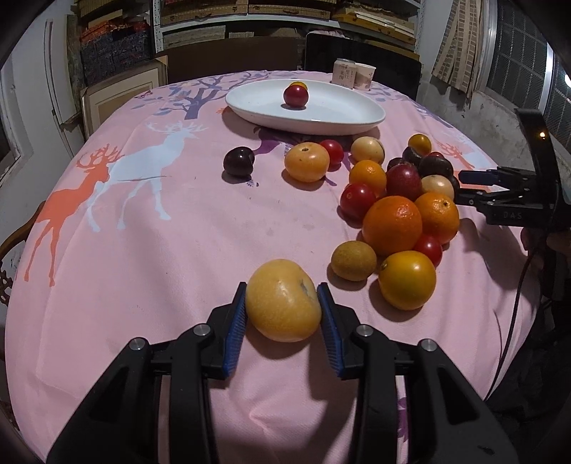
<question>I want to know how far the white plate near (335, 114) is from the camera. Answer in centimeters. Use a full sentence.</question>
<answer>The camera is separated from the white plate near (335, 114) by 31.9 centimetres.</answer>
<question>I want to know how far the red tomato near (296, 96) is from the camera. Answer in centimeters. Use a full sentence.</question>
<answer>The camera is separated from the red tomato near (296, 96) by 29.8 centimetres.</answer>
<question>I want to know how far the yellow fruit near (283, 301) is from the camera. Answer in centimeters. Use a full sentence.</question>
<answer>The camera is separated from the yellow fruit near (283, 301) by 9.4 centimetres.</answer>
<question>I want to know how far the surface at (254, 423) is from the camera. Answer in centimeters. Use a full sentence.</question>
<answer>The camera is separated from the surface at (254, 423) by 7.7 centimetres.</answer>
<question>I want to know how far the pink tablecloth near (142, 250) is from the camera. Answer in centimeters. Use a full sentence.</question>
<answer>The camera is separated from the pink tablecloth near (142, 250) by 13.9 centimetres.</answer>
